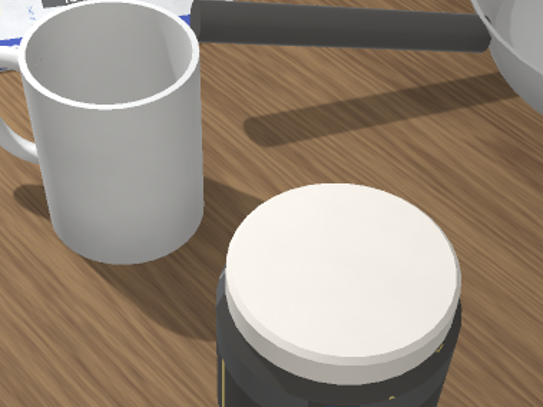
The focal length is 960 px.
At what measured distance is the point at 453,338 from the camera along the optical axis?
329 millimetres

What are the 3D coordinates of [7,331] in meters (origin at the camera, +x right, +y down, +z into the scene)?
(-0.120, 0.059, 0.446)

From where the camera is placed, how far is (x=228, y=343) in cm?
32.6

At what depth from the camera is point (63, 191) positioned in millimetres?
449

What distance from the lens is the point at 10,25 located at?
0.582 m

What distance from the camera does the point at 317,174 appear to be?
1.718 feet

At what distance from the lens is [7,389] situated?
0.425m

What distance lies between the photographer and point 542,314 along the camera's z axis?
46.2cm

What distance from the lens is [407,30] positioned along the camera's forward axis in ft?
1.751

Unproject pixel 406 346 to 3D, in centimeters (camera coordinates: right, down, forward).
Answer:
(4.3, 4.6, 30.3)

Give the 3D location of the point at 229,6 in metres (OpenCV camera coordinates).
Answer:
(-0.021, -0.101, 0.502)

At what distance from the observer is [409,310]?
313 mm
